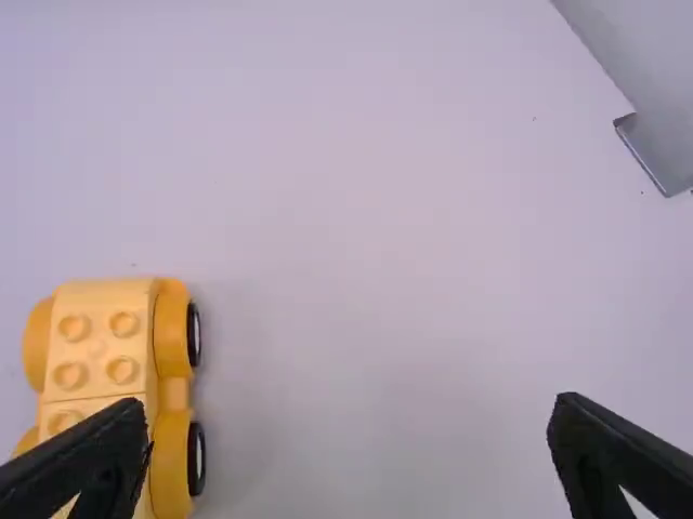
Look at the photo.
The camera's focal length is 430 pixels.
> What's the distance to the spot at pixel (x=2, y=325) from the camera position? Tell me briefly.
The spot at pixel (x=2, y=325) is at a depth of 176mm.
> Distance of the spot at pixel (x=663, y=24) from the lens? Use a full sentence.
The z-distance from the camera to the spot at pixel (x=663, y=24) is 293mm.
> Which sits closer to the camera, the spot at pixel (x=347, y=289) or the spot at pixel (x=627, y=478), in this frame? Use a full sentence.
Of the spot at pixel (x=627, y=478) and the spot at pixel (x=347, y=289), the one nearer the lens is the spot at pixel (x=627, y=478).
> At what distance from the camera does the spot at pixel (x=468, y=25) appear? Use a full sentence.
Judging by eye, the spot at pixel (x=468, y=25) is 302mm from the camera.
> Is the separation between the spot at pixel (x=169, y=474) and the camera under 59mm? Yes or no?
no
